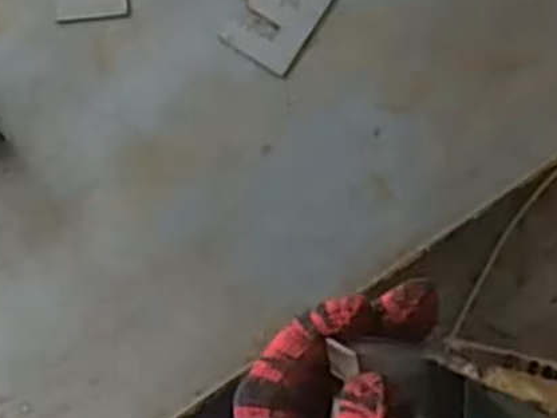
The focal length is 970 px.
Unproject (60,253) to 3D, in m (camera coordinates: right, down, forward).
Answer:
(-0.109, 0.022, 0.480)

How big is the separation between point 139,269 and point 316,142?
0.355ft

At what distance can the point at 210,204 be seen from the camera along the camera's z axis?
0.48 m

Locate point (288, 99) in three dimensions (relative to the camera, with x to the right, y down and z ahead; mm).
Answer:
(5, -54, 488)

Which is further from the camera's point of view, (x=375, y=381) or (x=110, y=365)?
(x=110, y=365)

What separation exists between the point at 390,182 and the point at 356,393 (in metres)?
0.22

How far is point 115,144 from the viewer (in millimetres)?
489

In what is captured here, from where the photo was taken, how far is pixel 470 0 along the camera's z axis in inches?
19.46

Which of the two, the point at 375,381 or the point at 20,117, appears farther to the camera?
the point at 20,117

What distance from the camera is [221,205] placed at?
48.4 cm

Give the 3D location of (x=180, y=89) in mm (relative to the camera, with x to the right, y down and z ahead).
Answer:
(-50, -60, 492)

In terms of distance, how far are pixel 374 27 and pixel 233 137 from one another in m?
0.09

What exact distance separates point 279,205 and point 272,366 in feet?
0.58

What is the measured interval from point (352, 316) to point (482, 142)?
0.671 feet

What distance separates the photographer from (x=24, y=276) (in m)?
0.48

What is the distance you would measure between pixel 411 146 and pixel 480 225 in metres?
0.77

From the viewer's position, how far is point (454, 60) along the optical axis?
49.1cm

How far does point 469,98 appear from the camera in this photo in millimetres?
489

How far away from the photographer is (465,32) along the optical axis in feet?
1.61

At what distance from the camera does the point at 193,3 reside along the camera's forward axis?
1.629ft
